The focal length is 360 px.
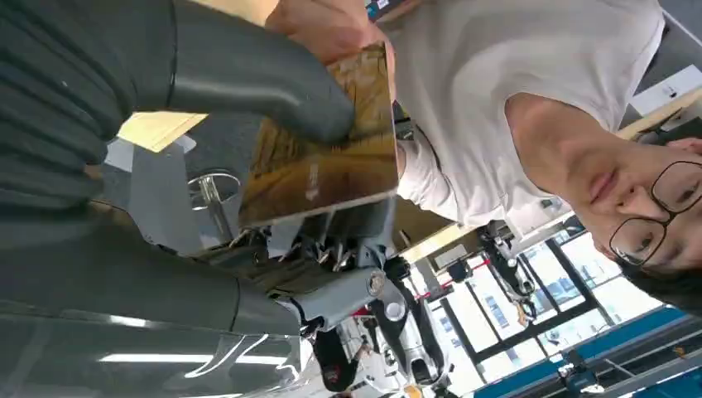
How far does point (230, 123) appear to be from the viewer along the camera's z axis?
68.54 inches

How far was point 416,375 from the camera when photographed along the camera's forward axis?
157.7cm

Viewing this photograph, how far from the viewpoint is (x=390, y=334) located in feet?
5.46

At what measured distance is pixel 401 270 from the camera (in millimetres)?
1916

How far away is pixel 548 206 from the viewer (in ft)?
8.58

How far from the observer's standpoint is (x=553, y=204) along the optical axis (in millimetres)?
2604

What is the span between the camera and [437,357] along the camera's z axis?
1674mm
